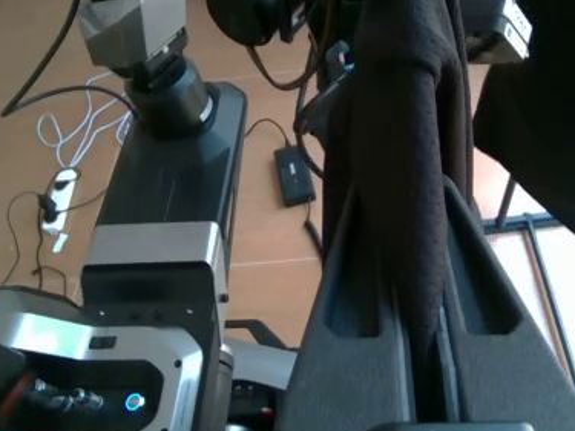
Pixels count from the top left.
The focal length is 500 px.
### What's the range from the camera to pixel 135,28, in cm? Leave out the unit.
49.0

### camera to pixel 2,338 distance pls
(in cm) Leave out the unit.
50.1

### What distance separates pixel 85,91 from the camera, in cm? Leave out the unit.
211.6

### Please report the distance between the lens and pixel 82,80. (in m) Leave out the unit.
2.147

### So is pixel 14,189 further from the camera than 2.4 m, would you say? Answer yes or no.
No

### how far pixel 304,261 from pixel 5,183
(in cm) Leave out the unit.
116.6

